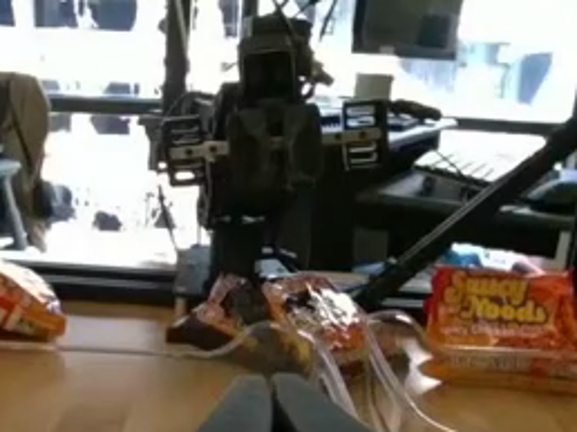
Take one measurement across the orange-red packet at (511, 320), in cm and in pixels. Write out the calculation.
Physical size ≈ 9.8 cm
Edge pixels: (507, 386), (514, 274)
Size in pixels = √((514 − 507)² + (386 − 274)²) = 112 px
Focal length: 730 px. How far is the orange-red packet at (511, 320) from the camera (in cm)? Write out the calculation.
Distance = focal length × physical size / size in pixels = 730 × 9.8 / 112 = 63.9 cm
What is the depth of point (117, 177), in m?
3.43
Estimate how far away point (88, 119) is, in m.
3.39
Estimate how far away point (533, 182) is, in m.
0.71
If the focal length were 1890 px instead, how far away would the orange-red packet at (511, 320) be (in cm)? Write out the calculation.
Distance = focal length × physical size / size in pixels = 1890 × 9.8 / 112 = 165.4 cm
